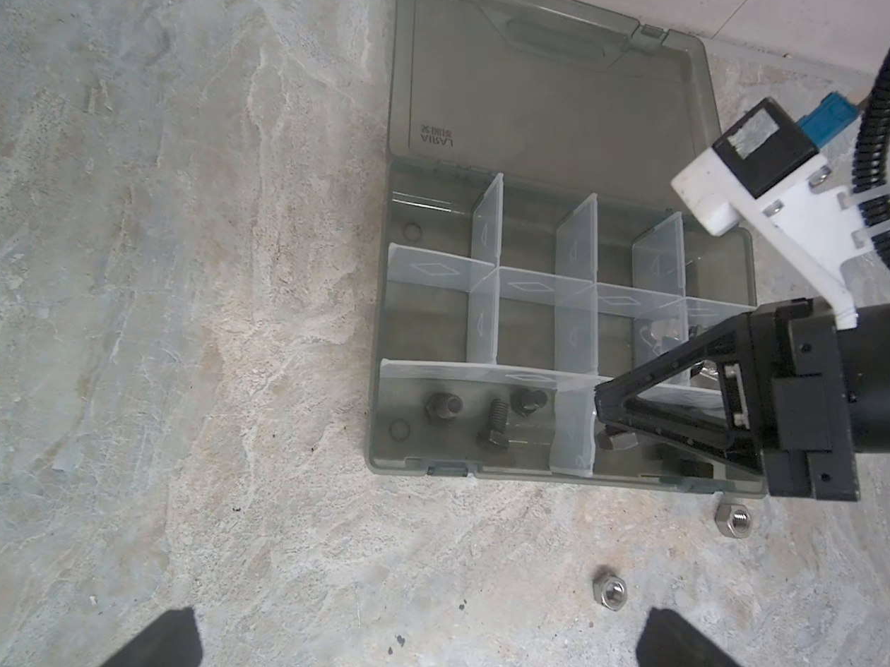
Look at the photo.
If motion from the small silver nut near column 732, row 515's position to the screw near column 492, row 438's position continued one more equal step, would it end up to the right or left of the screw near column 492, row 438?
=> Left.
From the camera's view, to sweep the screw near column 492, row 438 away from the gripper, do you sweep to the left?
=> No.
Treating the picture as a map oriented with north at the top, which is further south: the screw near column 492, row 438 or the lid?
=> The screw.
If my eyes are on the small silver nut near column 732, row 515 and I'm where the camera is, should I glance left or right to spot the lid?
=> Left.
